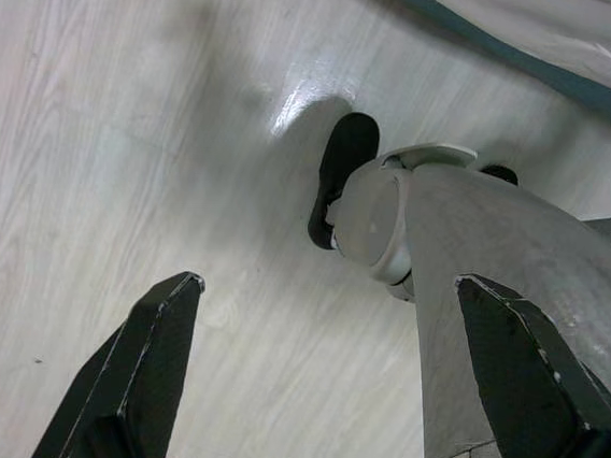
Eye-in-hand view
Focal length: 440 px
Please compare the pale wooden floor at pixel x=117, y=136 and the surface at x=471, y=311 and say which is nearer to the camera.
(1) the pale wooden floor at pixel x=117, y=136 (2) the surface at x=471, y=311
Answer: (2) the surface at x=471, y=311
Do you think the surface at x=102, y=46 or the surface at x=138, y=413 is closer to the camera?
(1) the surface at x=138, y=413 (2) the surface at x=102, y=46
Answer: (1) the surface at x=138, y=413
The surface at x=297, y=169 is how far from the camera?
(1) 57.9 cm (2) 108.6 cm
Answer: (1) 57.9 cm
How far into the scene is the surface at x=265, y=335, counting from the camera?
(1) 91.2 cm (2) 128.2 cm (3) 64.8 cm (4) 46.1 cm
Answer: (3) 64.8 cm
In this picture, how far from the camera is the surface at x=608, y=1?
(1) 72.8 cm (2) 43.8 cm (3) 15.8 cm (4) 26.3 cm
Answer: (4) 26.3 cm
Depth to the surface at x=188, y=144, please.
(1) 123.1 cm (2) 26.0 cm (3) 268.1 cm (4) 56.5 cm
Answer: (4) 56.5 cm
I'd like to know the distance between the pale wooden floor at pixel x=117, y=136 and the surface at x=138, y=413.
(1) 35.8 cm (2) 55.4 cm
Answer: (2) 55.4 cm
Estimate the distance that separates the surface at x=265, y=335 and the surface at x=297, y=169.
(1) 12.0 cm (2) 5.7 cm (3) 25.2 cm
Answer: (3) 25.2 cm
